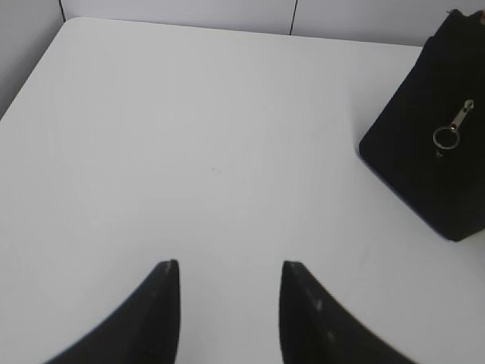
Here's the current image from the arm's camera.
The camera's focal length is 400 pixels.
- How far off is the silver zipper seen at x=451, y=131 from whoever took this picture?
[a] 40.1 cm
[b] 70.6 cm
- [a] 40.1 cm
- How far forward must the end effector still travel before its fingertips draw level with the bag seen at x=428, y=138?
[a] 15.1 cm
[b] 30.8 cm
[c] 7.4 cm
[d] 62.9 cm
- [b] 30.8 cm
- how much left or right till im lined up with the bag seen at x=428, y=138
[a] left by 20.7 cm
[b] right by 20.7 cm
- [b] right by 20.7 cm
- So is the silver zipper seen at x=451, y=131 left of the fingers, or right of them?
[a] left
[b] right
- [b] right
